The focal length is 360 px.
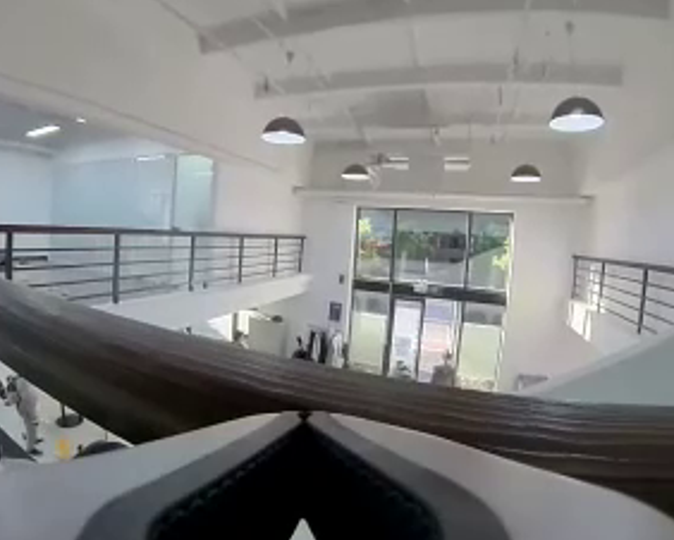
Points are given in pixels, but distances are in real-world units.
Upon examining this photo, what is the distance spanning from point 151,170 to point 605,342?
6632 millimetres

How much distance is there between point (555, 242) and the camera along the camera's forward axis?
5.976m

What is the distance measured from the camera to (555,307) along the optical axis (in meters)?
6.061

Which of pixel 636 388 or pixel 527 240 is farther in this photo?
pixel 527 240

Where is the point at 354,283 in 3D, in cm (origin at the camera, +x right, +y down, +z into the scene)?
(35.9, 26.3, 725.4)

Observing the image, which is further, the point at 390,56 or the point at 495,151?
the point at 495,151

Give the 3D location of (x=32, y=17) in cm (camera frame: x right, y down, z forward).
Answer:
(-251.4, -210.3, 206.1)

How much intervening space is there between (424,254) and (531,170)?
2.554 m

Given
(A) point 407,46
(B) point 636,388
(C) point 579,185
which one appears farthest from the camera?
(C) point 579,185

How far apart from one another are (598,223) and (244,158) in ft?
17.932

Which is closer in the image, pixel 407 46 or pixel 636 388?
pixel 636 388

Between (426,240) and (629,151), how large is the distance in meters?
3.674

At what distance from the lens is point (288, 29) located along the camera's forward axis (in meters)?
3.368

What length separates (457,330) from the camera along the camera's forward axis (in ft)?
22.215

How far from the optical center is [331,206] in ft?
23.134

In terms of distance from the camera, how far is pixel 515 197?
5.846 m

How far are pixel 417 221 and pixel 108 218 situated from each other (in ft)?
17.393

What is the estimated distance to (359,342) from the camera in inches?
290.14

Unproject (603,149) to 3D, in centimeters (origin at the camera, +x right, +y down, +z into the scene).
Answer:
(386.5, -169.1, 452.9)

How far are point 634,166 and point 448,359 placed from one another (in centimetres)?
458.3

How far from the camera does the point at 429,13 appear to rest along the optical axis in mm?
2901

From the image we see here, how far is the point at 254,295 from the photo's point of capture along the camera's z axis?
5578mm

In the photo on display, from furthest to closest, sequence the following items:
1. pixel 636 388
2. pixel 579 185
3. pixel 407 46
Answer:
pixel 579 185
pixel 407 46
pixel 636 388
